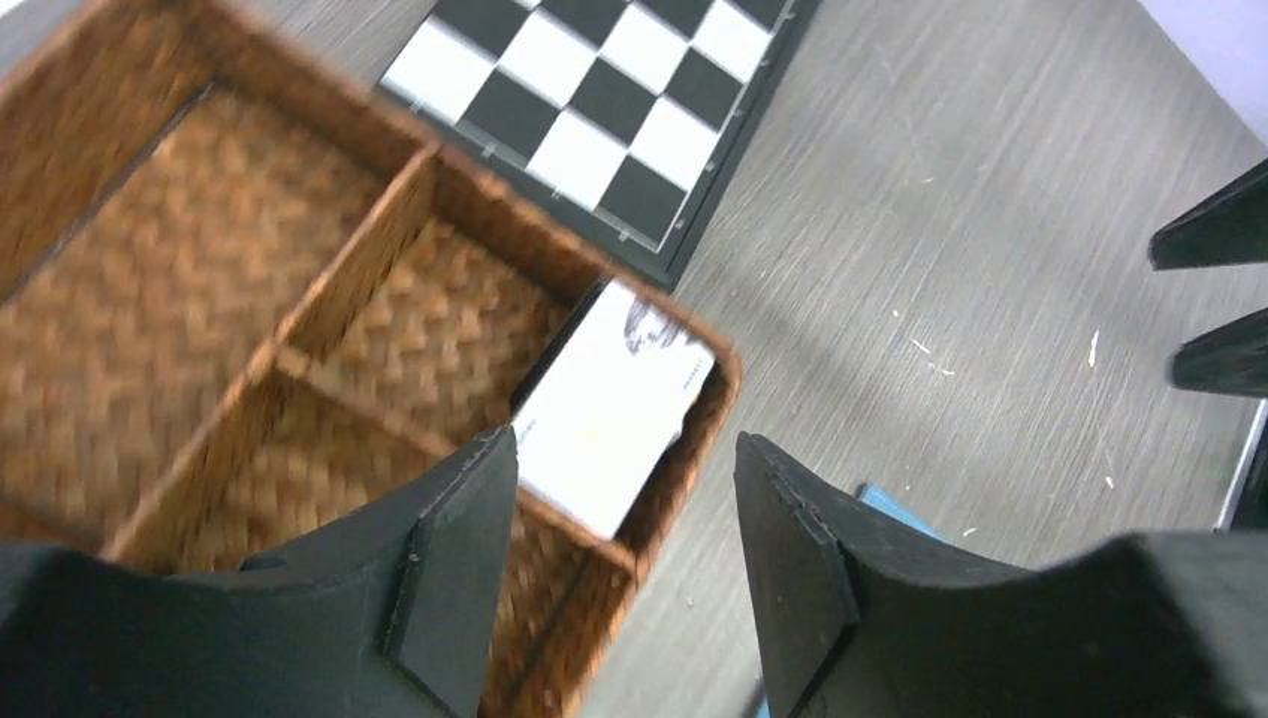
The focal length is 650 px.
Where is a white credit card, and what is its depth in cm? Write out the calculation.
Location: (595, 425)
Edge pixels: (547, 502), (668, 318)
Span in the image = √((668 − 547)² + (502 − 318)²) = 220 px
True span ≈ 8.6 cm
Distance = focal length × true span ÷ span in the image = 650 × 8.6 ÷ 220 = 25.4 cm
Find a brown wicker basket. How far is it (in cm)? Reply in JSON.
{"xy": [226, 403], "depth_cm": 20.6}
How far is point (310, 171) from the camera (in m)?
0.294
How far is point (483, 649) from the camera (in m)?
0.114
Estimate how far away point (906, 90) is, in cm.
42.1
